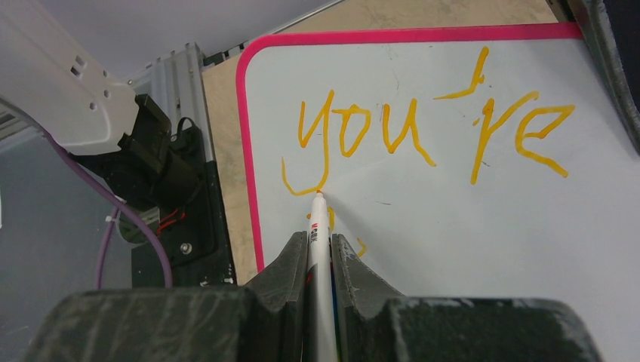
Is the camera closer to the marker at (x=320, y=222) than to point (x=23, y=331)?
yes
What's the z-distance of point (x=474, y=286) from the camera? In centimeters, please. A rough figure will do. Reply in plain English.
The depth is 17 centimetres.
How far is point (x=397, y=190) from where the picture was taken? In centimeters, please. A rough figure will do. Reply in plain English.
Around 17 centimetres.
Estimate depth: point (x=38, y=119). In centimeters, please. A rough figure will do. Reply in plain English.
25 centimetres from the camera.
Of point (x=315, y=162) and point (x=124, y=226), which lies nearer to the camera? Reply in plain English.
Point (x=315, y=162) is closer to the camera.
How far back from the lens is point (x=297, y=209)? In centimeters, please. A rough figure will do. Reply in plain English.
Point (x=297, y=209) sits about 19 centimetres away.
